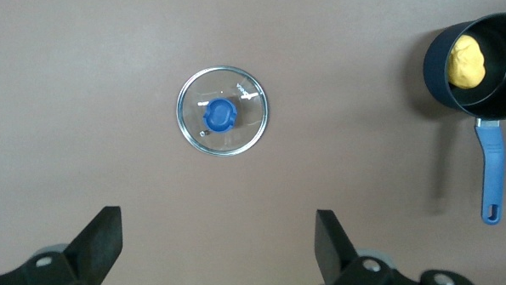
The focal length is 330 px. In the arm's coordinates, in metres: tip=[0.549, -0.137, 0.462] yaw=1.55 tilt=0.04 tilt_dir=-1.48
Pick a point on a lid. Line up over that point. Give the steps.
Lid: at (223, 102)
Going straight down, the gripper lands at: (245, 113)
Error right in the picture ~ -0.037 m
Error up in the picture ~ 0.027 m
Picture right, in the arm's axes = (cos(yaw), sin(yaw)) = (cos(1.55), sin(1.55)) = (0.021, 1.000)
Picture up, in the arm's axes = (-sin(yaw), cos(yaw)) = (-1.000, 0.021)
Move = error right * picture right + error up * picture up = -0.037 * (0.021, 1.000) + 0.027 * (-1.000, 0.021) = (-0.028, -0.036) m
Goal = tip + move = (0.549, -0.137) + (-0.028, -0.036) = (0.521, -0.173) m
Length of the move = sqrt((-0.028)**2 + (-0.036)**2) = 0.046 m
Lined up before the move (within 0.02 m)? 0.046 >= 0.02, so no
